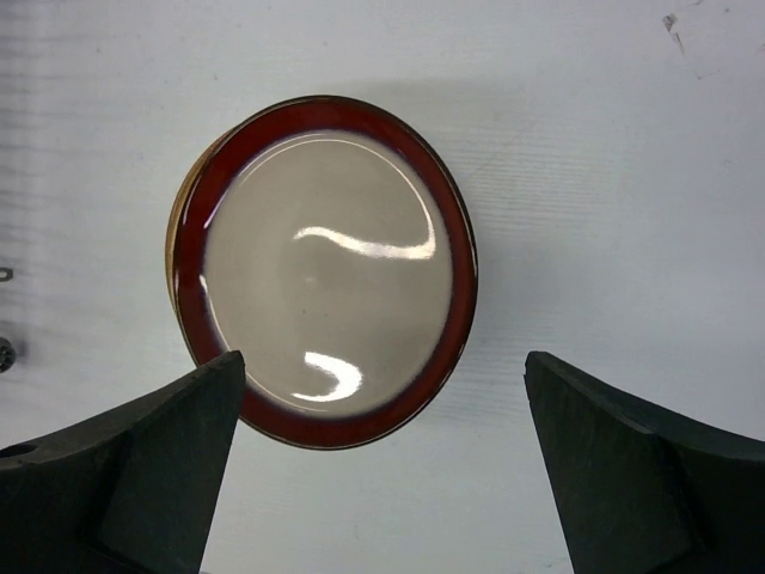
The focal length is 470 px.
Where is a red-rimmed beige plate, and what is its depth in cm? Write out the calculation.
Location: (319, 251)
Edges: (265, 110), (384, 434)
Size in the image = √((384 - 265)² + (434 - 110)²) = 345 px
Real size ≈ 19.7 cm
Distance = focal length · real size / size in the image = 470 · 19.7 / 345 = 26.8 cm
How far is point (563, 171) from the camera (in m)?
0.304
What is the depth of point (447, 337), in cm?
24.8
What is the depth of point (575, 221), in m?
0.306
